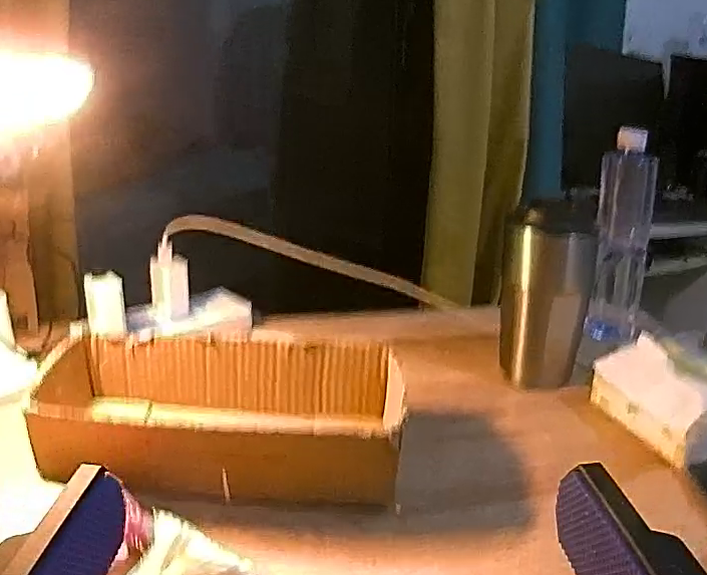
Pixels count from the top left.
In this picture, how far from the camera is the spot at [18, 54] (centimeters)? Around 62.0 centimeters.
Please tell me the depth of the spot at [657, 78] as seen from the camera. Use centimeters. 160.5 centimeters.
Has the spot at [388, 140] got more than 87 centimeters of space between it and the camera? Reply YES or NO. YES
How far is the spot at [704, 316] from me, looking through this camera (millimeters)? Its depth is about 1527 millimeters.
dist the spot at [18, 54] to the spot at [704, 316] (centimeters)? I'd say 168.6 centimeters.
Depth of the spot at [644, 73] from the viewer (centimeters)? Roughly 157.6 centimeters.
